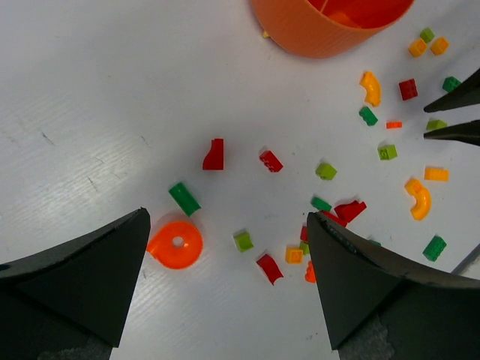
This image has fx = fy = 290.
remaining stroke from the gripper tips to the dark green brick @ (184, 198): 9.0 cm
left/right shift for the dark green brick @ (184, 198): left: 4.9 cm
